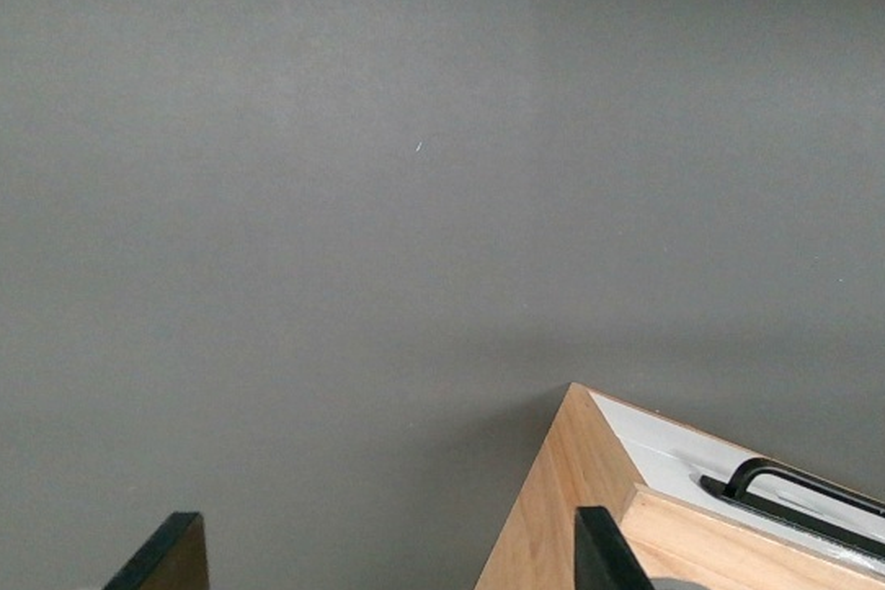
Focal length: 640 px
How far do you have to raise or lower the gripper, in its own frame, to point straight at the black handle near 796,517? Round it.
down by 11 cm
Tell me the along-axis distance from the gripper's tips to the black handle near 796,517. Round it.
27 cm
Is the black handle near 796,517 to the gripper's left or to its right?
right
